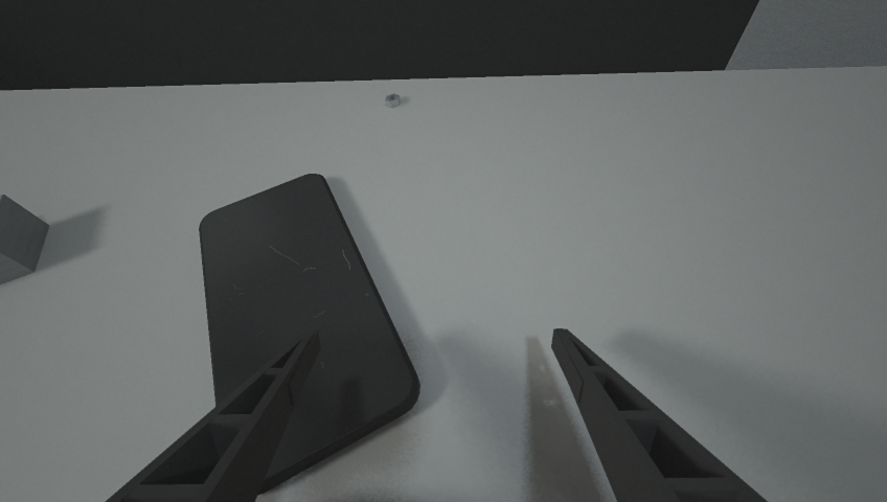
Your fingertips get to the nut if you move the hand 1.2 inches to the left, 3.0 inches up and 6.9 inches forward.
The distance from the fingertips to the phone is 3.0 inches.
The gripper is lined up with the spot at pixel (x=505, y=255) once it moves 1.3 inches to the right and 0.3 inches up.
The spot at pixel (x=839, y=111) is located 10.5 inches from the end effector's fingertips.
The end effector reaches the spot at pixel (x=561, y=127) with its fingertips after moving 3.1 inches to the right, 2.4 inches up and 5.2 inches forward.
